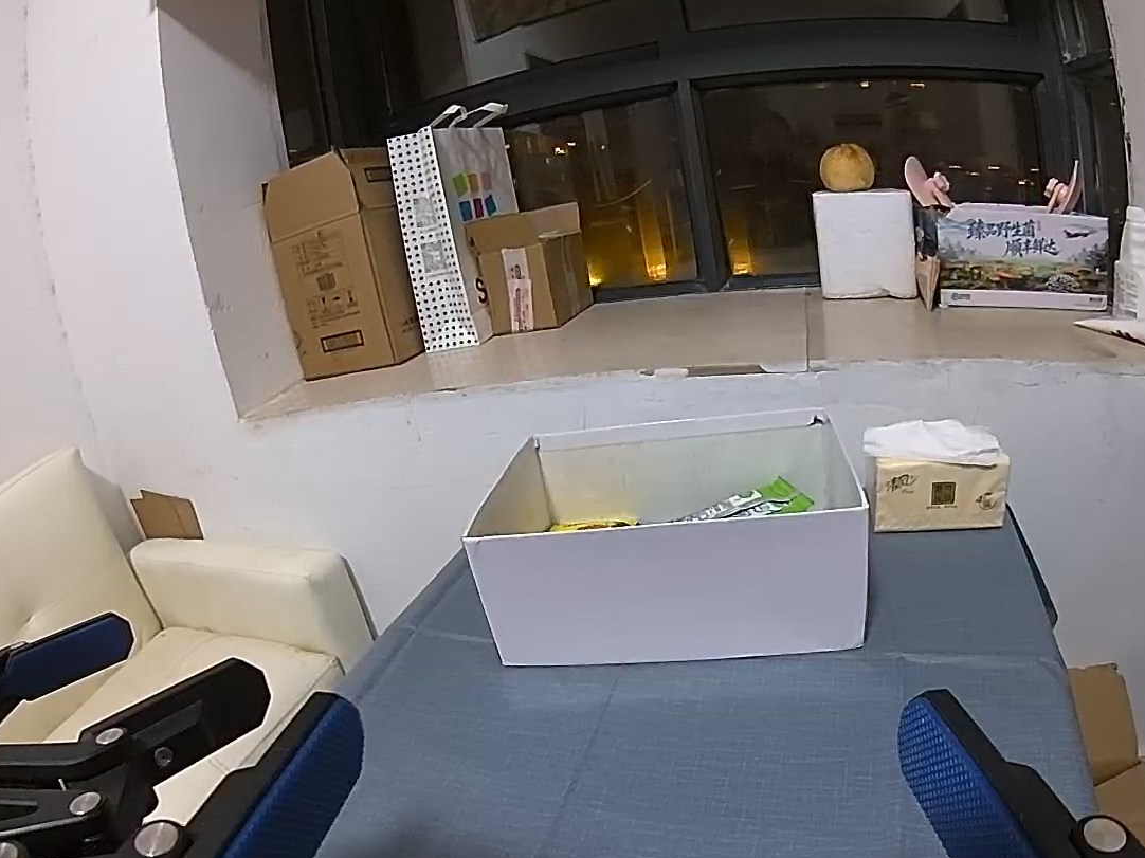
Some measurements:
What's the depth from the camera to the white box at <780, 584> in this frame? 44.3 centimeters.
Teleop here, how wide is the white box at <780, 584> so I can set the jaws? 28.1 centimeters.
